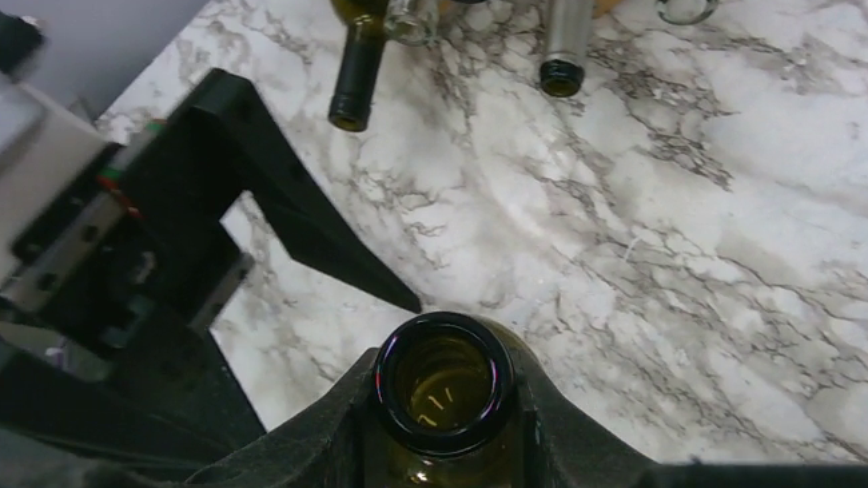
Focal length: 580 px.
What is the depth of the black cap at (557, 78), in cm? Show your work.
Real size ≈ 2.6 cm
Edge pixels: (540, 78), (582, 78)
Apparent size = 582 - 540 = 42 px
Distance = focal length × real size / apparent size = 580 × 2.6 / 42 = 35.9 cm
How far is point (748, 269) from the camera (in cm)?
37.0
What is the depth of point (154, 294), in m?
0.230
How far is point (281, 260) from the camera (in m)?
0.504
